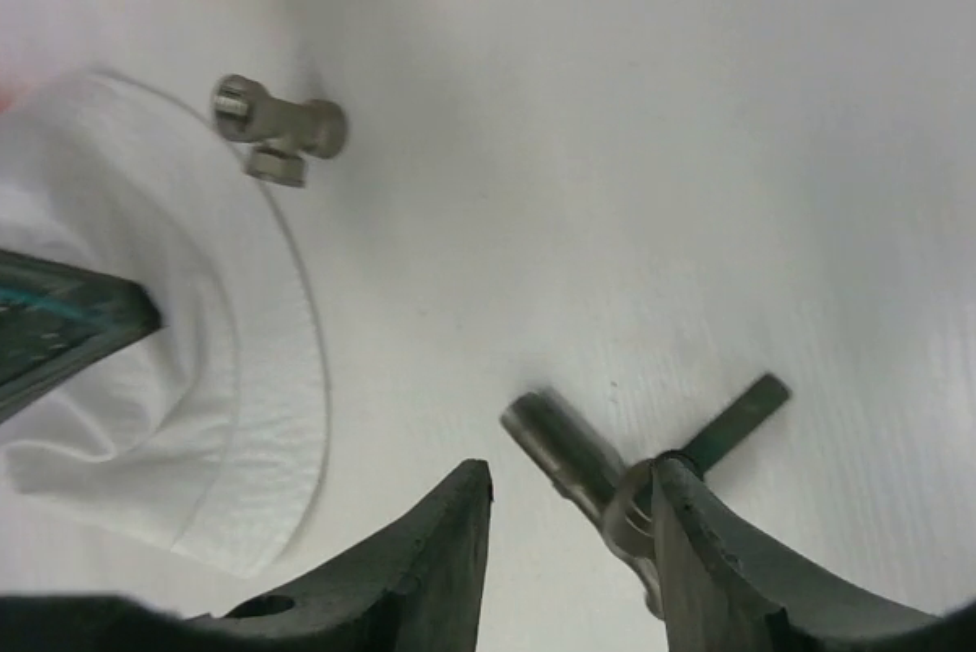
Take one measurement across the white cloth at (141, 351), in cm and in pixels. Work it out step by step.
Physical span ≈ 26.3 cm
Edge pixels: (84, 74), (183, 553)
Apparent span = √((183 − 84)² + (553 − 74)²) = 489 px
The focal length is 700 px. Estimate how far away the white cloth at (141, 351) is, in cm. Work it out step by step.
Depth = focal length × physical span ÷ apparent span = 700 × 26.3 ÷ 489 = 37.6 cm
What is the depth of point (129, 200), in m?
0.356
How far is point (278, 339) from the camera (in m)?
0.356
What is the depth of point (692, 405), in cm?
27.1
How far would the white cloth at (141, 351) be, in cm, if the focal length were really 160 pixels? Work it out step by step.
Depth = focal length × physical span ÷ apparent span = 160 × 26.3 ÷ 489 = 8.6 cm
